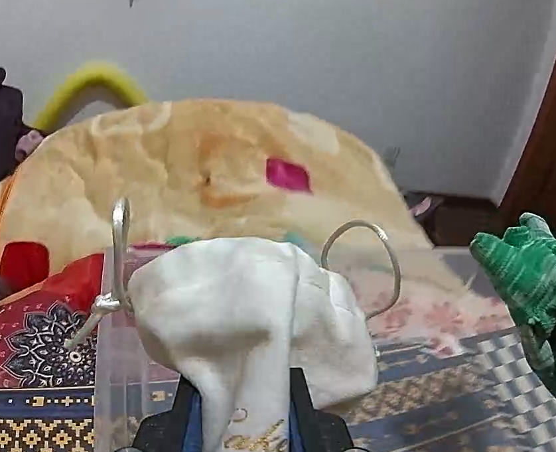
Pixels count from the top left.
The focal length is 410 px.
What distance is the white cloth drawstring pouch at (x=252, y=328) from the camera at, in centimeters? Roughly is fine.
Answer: 10 cm.
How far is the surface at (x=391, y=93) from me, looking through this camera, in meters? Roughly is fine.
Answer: 1.70 m.
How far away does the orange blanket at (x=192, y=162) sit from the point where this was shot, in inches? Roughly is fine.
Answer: 26 in.
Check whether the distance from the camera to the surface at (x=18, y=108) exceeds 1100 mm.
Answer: No.
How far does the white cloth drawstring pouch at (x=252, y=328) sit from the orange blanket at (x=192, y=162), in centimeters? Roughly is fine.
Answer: 60 cm.
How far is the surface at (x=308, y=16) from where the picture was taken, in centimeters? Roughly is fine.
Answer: 140 cm.
